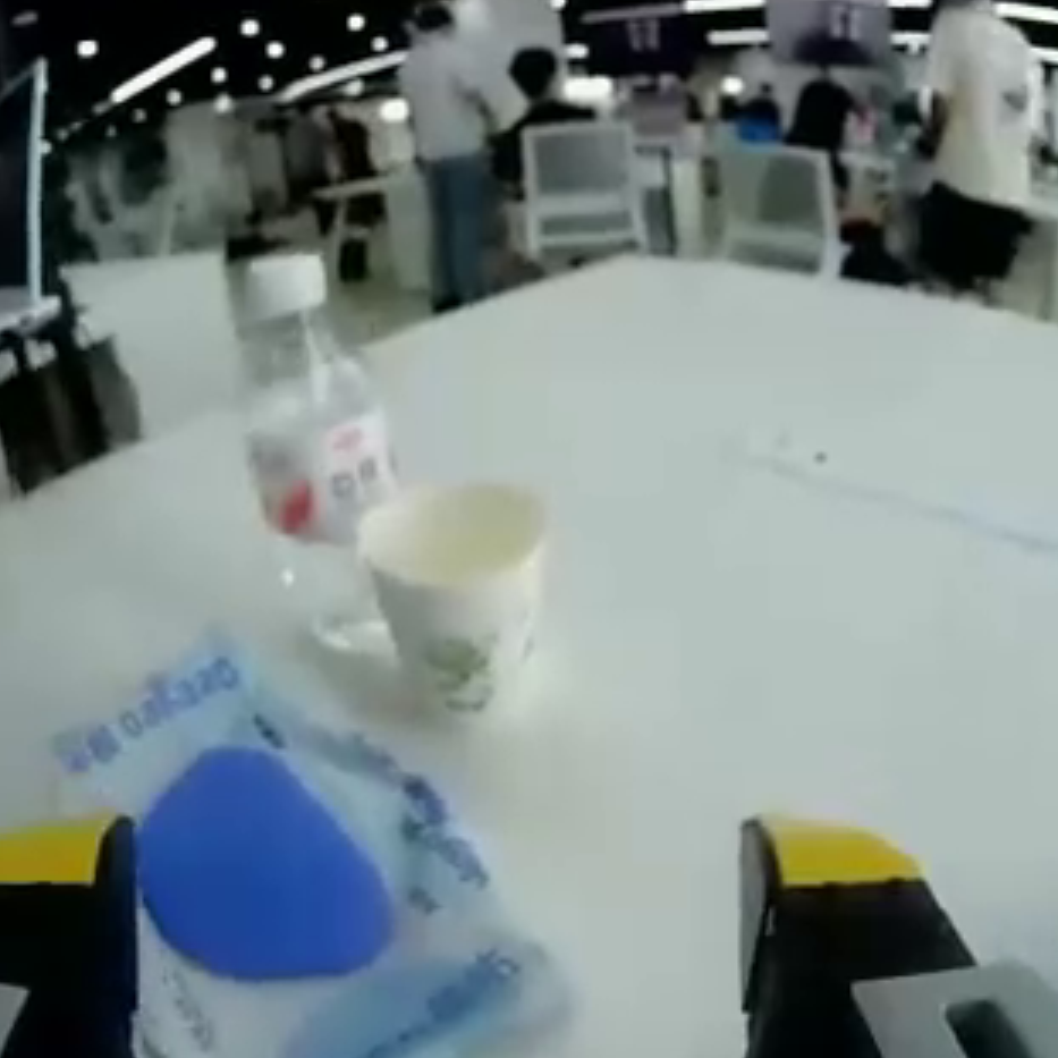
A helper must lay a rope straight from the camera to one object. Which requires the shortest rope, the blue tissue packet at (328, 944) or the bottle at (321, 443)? The blue tissue packet.
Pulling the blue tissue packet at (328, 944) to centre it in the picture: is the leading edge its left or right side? Right.
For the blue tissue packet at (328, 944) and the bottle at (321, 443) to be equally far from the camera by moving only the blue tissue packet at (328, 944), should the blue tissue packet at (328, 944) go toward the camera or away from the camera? Away from the camera.
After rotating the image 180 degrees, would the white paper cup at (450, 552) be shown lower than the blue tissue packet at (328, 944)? Yes.
